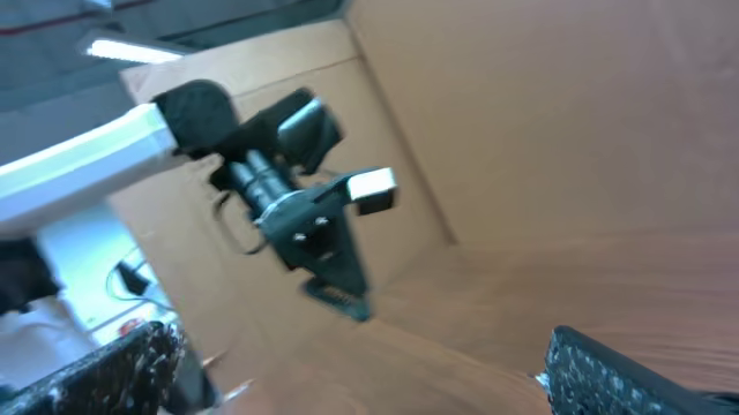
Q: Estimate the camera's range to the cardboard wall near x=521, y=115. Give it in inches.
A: 29.0 in
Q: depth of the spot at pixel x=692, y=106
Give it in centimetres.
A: 51.3 cm
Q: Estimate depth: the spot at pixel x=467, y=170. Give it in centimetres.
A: 93.4 cm
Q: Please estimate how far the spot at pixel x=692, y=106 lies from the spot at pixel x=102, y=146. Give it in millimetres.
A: 717 mm
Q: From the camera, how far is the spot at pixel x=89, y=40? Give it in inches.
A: 88.4 in
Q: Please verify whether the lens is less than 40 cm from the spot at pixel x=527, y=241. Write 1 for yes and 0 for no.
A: 0
